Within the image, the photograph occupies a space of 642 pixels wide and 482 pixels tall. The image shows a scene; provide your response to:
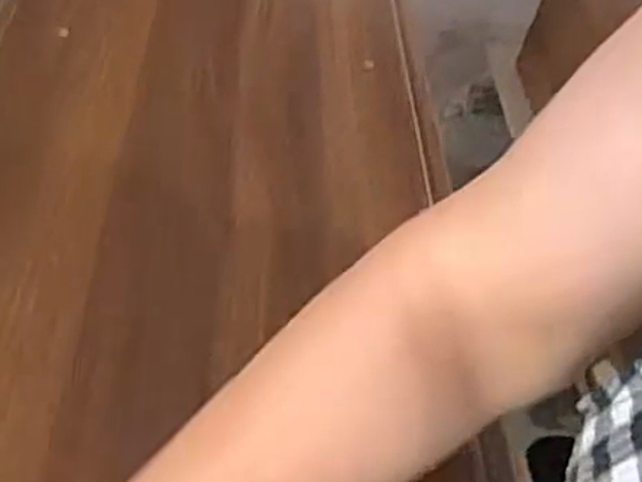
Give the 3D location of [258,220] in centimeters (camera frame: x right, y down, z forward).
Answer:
(-4.4, -1.4, 56.8)

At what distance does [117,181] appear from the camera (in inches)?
22.34

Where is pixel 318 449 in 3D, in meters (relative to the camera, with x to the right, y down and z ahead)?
(-0.003, 0.084, 0.351)

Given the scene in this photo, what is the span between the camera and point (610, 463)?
29.0cm

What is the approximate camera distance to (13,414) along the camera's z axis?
0.418 m

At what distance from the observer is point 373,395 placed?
0.350m

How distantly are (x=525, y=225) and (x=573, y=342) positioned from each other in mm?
64

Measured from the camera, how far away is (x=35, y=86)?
649 millimetres

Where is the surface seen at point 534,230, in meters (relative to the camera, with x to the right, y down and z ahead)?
(0.070, -0.004, 0.307)

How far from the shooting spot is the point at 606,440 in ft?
0.976

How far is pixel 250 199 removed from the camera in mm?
565

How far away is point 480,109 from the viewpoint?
77.96 inches

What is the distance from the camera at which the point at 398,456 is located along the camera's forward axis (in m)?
0.362
